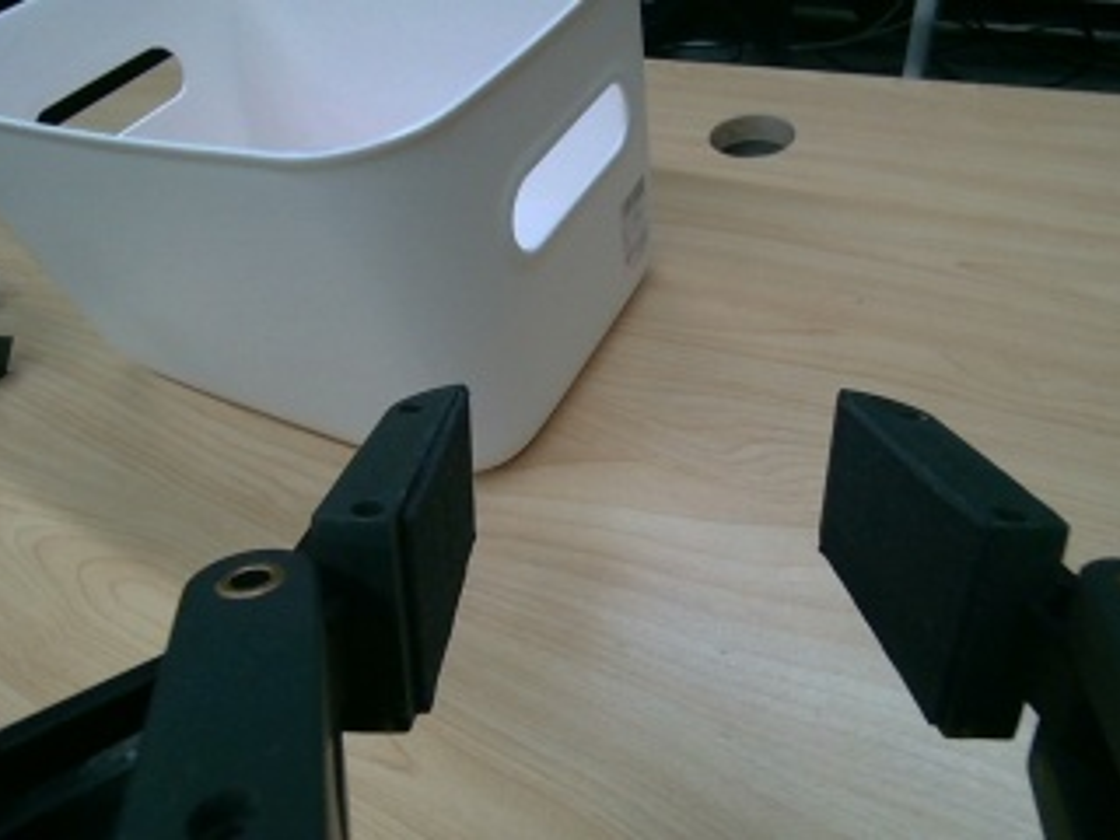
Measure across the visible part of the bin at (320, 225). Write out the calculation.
Actual size ≈ 25.5 cm
Opposite edges: (19, 236), (645, 236)
Apparent size = 645 - 19 = 626 px
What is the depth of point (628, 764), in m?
0.23
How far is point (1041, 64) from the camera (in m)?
1.66
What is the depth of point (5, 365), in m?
0.39
